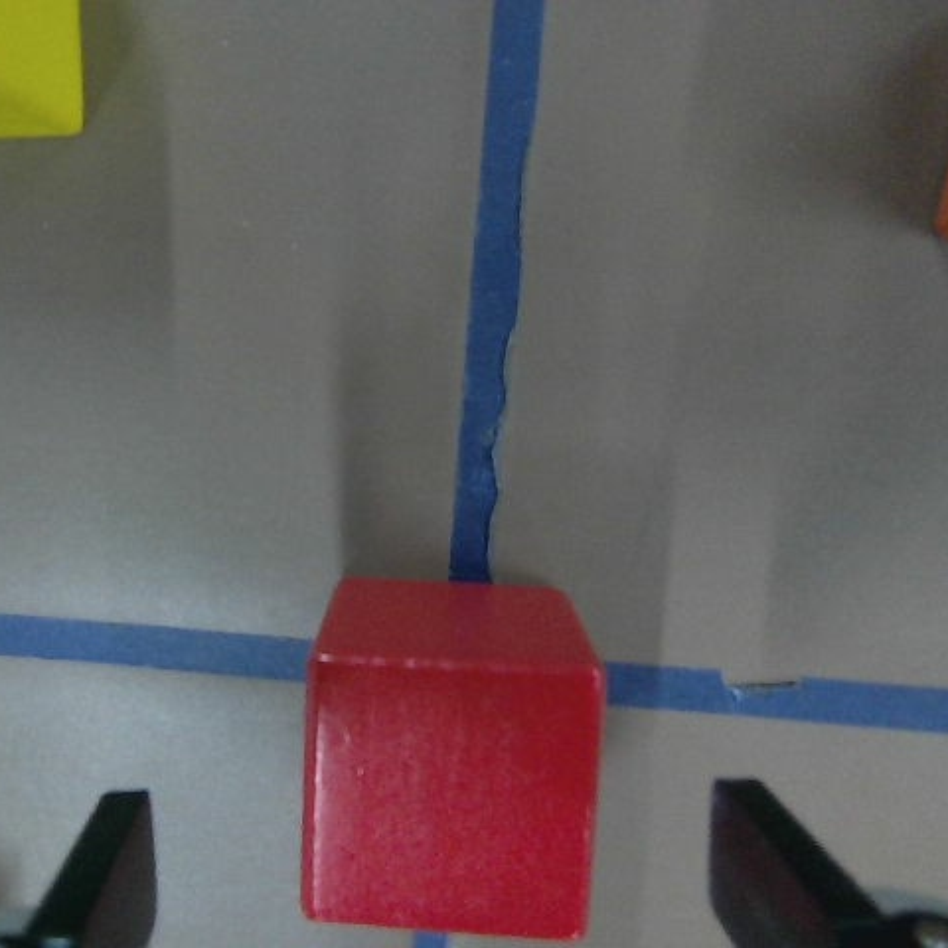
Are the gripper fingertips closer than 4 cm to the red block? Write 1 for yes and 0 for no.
1
